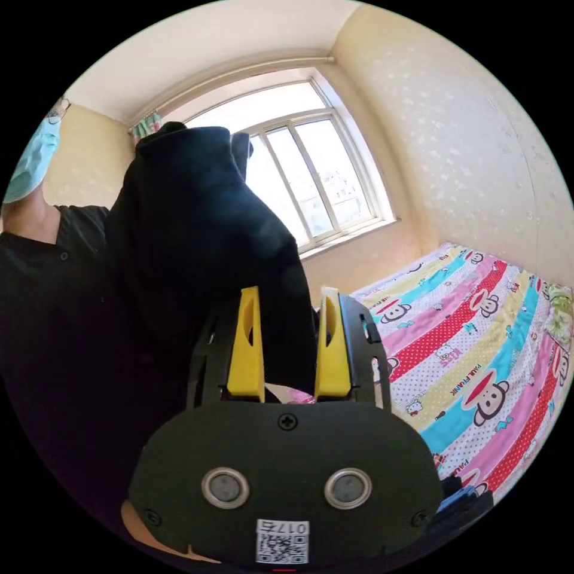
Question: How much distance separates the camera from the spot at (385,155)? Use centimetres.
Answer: 109.4 centimetres

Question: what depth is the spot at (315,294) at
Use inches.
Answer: 59.4 inches

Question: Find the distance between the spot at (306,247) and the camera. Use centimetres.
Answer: 150.9 centimetres

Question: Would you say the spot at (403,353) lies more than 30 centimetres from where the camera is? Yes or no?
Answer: yes

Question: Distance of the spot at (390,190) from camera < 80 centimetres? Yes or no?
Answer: no

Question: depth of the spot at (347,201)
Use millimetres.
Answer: 1495 millimetres

